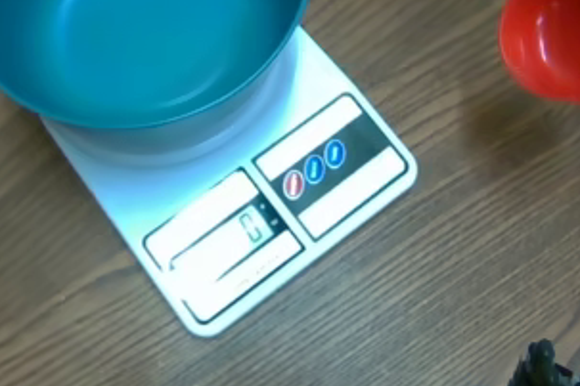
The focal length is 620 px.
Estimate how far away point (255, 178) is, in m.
0.34
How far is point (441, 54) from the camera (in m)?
0.38
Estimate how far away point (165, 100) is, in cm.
33.7
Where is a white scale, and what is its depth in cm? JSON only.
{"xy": [232, 203], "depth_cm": 33.1}
